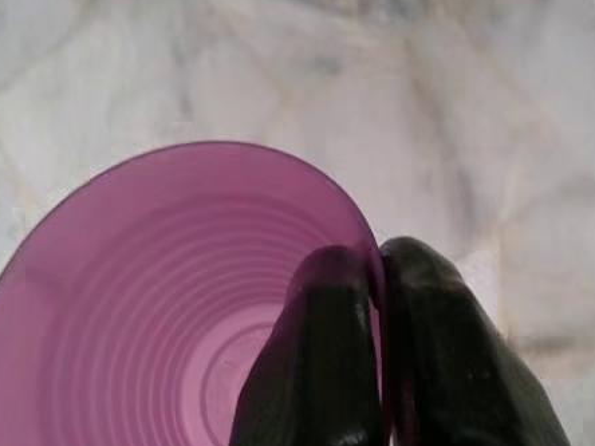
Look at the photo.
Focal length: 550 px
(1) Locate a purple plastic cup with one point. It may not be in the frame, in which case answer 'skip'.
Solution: column 153, row 351
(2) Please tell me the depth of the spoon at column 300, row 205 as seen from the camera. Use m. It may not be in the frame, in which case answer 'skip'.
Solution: skip
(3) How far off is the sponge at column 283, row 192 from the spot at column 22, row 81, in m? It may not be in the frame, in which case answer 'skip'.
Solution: skip
